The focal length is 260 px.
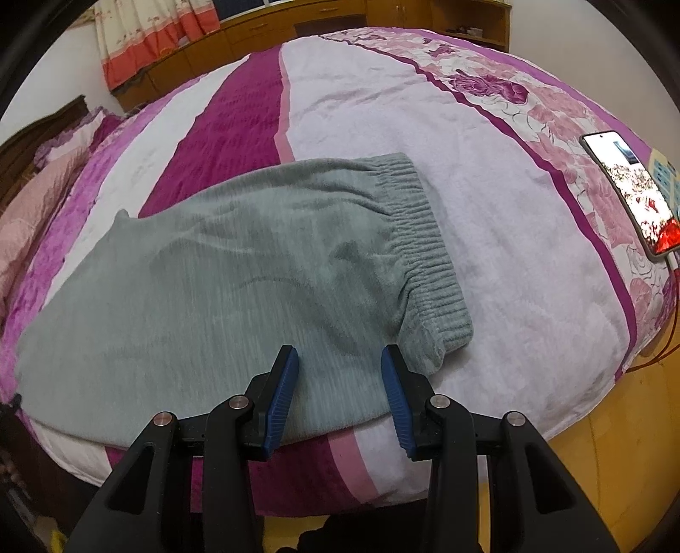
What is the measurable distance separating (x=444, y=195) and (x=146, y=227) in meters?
0.231

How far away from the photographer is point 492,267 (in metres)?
0.119

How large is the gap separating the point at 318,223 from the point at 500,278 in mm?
99

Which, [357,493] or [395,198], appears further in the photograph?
[395,198]

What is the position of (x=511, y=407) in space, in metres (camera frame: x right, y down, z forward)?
(0.079, 0.056, 0.091)

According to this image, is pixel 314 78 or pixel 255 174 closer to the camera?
pixel 255 174

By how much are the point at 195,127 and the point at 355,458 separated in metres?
0.478

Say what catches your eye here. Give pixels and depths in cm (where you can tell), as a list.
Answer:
- waistband [420, 251]: 11.8 cm
- bed [488, 204]: 13.6 cm
- lit phone [628, 191]
- grey pants [238, 272]: 13.9 cm

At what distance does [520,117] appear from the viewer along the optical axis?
179mm

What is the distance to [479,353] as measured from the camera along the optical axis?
0.105 metres

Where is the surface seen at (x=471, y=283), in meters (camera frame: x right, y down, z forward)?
(0.066, -0.001, 0.118)

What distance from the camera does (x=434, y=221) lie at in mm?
123

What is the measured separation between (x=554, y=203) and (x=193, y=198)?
0.865 ft

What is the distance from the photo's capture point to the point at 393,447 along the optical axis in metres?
0.099

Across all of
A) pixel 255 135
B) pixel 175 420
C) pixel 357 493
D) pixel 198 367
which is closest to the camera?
pixel 175 420

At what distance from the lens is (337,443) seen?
0.341 feet

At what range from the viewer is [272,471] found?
10.1 centimetres

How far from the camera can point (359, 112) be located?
22.4 centimetres
